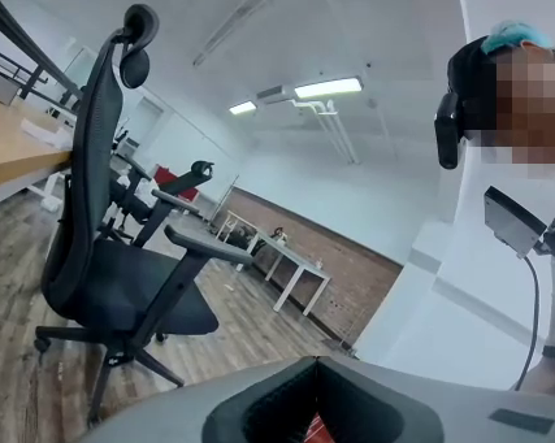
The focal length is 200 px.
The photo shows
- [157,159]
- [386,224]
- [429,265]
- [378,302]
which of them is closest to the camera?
[429,265]

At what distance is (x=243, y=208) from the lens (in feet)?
17.21

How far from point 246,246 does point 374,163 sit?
109.25 inches

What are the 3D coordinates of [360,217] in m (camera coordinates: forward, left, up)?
(2.986, -1.314, 0.093)

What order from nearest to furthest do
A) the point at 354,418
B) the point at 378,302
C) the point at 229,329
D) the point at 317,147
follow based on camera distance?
the point at 354,418 → the point at 229,329 → the point at 378,302 → the point at 317,147

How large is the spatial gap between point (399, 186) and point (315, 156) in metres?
2.08

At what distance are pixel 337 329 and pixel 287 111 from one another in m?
3.79

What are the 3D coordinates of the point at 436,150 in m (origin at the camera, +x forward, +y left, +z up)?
(2.468, -2.369, 1.238)

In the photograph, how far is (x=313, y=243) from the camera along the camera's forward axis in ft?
11.16

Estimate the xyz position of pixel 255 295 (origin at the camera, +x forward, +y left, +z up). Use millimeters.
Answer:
(2536, 318, -981)

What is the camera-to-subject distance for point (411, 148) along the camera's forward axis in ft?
9.43

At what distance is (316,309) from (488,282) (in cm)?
239.3

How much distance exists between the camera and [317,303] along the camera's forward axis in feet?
9.26

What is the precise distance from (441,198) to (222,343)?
2.47 metres

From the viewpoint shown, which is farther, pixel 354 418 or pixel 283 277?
pixel 283 277

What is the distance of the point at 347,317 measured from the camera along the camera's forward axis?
2.42 metres

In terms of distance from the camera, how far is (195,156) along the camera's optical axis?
5439 millimetres

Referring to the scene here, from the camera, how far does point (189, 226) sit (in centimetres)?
428.8

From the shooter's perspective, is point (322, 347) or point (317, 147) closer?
point (322, 347)

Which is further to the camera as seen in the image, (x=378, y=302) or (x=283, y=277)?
(x=283, y=277)

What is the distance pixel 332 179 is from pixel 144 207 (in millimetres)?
3134

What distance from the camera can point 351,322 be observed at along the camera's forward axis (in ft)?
7.71

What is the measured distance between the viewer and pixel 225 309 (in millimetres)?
1733
